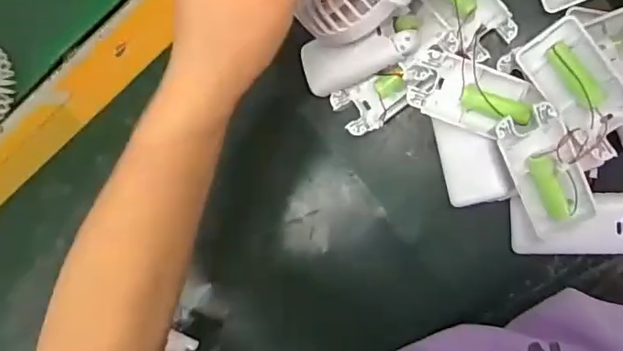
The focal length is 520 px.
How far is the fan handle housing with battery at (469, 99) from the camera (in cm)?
36.8
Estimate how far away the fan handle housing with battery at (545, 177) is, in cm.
35.9
